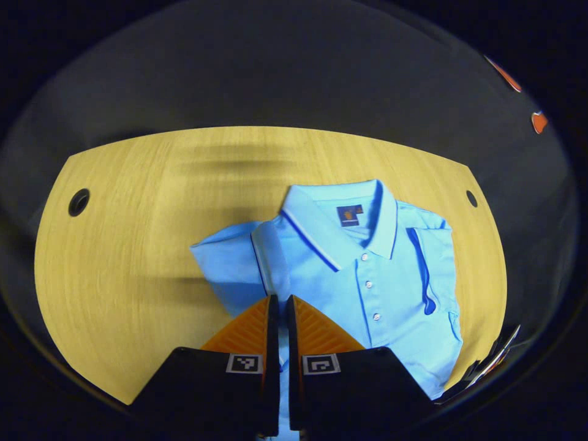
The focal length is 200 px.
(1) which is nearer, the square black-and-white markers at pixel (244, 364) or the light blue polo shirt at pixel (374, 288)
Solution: The square black-and-white markers.
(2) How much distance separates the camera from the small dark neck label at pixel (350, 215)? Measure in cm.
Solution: 25.8 cm.
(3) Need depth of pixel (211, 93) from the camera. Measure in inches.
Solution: 8.4 in.
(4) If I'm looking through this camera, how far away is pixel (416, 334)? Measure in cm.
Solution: 19.6 cm.
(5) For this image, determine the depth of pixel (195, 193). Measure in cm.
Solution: 23.4 cm.
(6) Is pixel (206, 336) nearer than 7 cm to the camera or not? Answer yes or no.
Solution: No.
